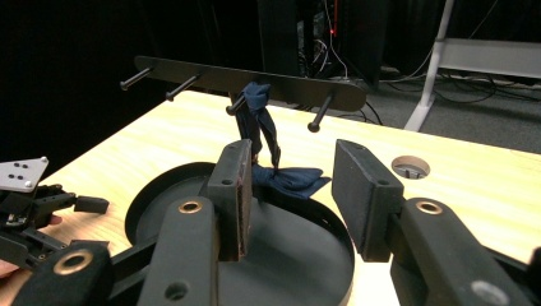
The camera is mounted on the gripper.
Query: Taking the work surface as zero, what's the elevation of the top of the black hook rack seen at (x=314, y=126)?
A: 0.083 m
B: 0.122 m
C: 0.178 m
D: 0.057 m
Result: C
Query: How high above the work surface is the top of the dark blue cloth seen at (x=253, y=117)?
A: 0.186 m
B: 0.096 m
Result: A
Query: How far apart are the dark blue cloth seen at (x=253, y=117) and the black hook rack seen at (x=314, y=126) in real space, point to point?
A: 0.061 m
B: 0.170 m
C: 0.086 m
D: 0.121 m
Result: C
